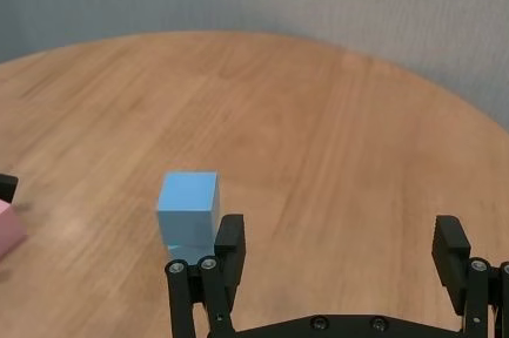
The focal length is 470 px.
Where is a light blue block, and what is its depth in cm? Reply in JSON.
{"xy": [189, 200], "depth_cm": 25.7}
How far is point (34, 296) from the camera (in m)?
0.268
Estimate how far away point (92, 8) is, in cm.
72.7
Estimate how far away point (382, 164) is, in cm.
37.9
